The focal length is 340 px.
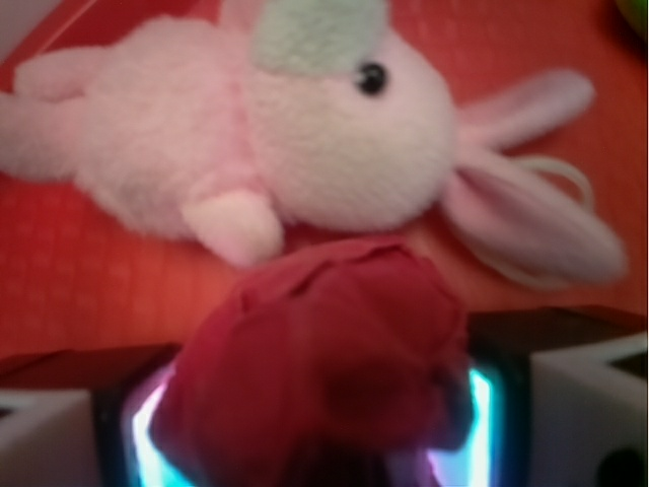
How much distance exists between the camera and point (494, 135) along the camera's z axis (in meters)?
0.061

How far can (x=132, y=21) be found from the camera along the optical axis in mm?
84

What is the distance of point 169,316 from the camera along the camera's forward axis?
7.7 cm

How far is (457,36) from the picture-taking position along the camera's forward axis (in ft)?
0.247

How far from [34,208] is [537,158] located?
124mm

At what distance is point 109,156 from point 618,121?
0.107 metres

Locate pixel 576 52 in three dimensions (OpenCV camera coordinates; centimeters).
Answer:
(6.4, -4.7, 7.2)

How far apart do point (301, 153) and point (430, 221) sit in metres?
0.034

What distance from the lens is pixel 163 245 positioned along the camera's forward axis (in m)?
0.078

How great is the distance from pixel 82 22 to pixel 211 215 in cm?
7.9

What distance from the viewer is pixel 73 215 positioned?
0.082 metres

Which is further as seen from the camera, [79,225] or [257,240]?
[79,225]

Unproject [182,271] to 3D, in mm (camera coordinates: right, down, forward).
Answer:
(-29, 5, 77)

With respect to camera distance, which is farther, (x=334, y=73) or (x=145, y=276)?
(x=145, y=276)

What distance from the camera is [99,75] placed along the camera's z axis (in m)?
0.056

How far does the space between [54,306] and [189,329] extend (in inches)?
1.46

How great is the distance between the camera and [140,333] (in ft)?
0.253

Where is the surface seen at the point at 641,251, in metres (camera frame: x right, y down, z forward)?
(0.075, 0.001, 0.067)

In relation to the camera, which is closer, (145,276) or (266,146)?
(266,146)

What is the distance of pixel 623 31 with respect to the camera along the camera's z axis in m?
0.071
